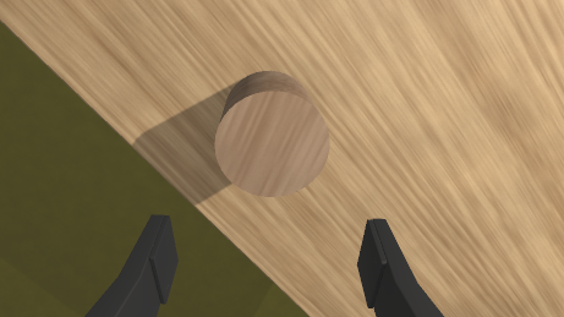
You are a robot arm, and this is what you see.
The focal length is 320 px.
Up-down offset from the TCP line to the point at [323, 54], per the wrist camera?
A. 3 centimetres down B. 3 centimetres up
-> B.
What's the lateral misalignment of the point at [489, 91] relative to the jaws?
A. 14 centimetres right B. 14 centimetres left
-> A.
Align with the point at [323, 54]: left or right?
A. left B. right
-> B.
